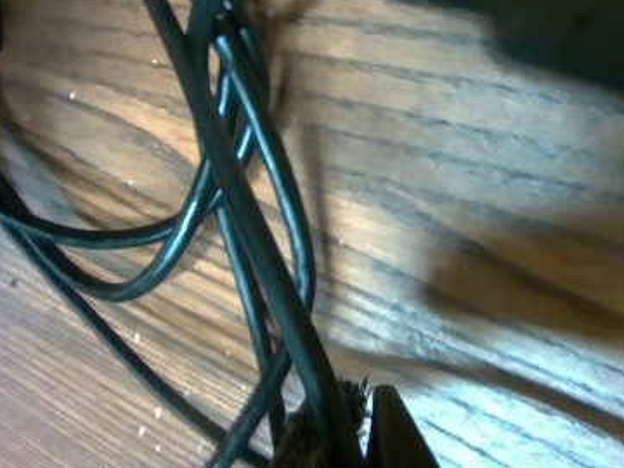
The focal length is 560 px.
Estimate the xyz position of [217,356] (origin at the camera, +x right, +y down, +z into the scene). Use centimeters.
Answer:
(-2.3, 3.1, 14.7)

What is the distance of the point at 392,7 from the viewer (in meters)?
0.099

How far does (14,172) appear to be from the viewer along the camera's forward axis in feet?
0.543

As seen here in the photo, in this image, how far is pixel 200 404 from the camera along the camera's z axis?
155 millimetres

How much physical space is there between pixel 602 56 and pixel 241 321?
3.82 inches

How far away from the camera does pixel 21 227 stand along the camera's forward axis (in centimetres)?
16.2

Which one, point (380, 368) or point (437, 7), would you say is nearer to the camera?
point (437, 7)

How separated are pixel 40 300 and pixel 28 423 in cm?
5.1

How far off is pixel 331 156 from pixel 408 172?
0.054 feet

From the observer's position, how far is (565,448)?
0.351ft

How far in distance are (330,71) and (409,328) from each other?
0.055 metres

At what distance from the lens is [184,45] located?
0.111 m

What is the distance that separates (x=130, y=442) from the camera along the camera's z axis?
17.5 cm

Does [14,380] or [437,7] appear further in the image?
[14,380]

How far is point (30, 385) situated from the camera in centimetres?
19.3

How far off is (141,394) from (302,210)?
0.085m

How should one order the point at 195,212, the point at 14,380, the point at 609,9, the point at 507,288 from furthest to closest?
the point at 14,380
the point at 195,212
the point at 507,288
the point at 609,9

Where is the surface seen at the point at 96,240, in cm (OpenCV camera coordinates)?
(-5.5, 0.1, 15.0)

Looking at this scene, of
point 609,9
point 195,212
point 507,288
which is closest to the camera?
point 609,9

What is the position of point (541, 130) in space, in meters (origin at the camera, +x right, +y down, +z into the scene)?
(0.039, -0.018, 0.092)

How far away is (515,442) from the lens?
112 millimetres

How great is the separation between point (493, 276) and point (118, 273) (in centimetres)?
10.0

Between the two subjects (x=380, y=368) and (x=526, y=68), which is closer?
(x=526, y=68)
